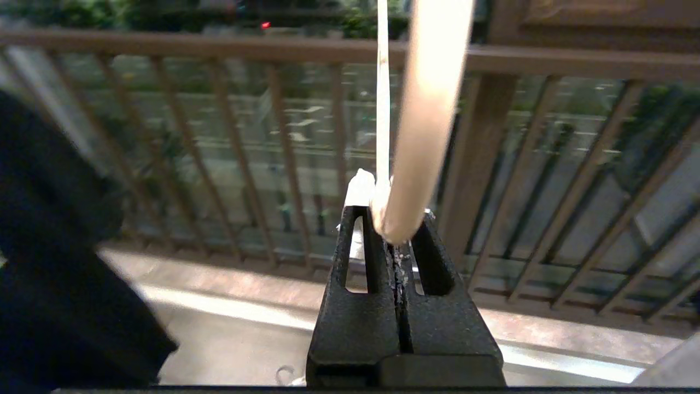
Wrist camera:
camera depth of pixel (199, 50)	0.60 m
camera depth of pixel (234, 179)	0.99 m
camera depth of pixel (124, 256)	1.31 m
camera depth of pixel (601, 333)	0.97 m
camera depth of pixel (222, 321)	1.34 m
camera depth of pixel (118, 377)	0.66 m
